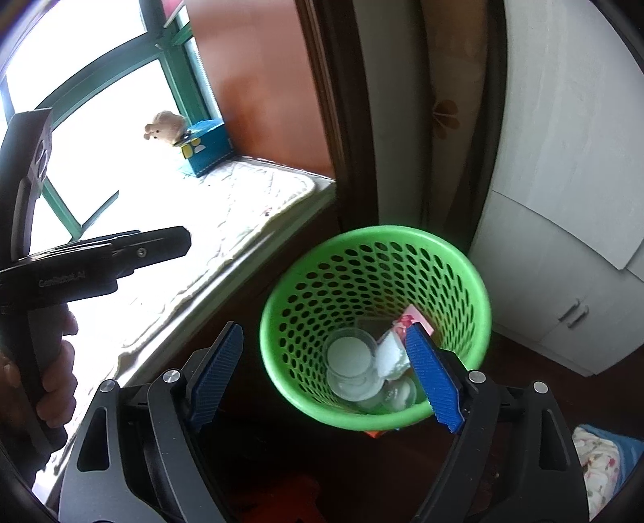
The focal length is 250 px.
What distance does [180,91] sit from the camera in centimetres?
63.0

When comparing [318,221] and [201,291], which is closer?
[201,291]

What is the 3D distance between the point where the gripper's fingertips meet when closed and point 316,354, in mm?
280

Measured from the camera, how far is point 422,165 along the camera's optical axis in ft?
1.99

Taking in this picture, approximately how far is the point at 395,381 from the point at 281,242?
11.39 inches

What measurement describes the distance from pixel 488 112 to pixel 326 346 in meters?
0.61

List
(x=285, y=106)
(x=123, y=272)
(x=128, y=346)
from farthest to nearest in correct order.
(x=285, y=106)
(x=128, y=346)
(x=123, y=272)

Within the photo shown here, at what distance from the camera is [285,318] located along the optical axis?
326 mm

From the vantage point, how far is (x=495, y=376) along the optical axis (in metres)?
0.58

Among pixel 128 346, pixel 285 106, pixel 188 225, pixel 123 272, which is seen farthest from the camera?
pixel 188 225

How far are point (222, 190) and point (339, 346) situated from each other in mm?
350

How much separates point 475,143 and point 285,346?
58.4 centimetres

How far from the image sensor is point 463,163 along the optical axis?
1.642 feet

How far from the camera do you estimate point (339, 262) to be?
1.248ft

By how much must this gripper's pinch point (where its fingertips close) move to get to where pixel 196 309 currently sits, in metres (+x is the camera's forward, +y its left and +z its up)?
(0.138, 0.155, -0.024)

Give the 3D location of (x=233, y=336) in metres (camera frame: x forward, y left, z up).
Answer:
(0.101, 0.040, -0.034)

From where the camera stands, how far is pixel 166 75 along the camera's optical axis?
1.871 ft

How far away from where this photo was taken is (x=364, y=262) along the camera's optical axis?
0.39m

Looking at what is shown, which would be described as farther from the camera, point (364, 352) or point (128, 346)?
point (364, 352)

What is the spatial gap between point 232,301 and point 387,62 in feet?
1.44

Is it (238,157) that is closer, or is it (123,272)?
(123,272)

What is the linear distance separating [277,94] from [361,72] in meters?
0.13

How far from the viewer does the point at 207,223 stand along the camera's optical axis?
0.36 m

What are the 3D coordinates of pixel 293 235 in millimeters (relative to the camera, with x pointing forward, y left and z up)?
(349, 43, 35)

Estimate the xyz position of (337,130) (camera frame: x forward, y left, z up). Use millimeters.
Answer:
(303, -18, 175)

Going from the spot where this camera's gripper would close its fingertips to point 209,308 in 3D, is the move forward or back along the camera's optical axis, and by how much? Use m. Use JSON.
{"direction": "forward", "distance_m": 0.152}

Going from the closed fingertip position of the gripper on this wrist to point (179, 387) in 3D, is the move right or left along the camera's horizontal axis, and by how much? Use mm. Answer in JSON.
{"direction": "left", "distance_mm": 51}
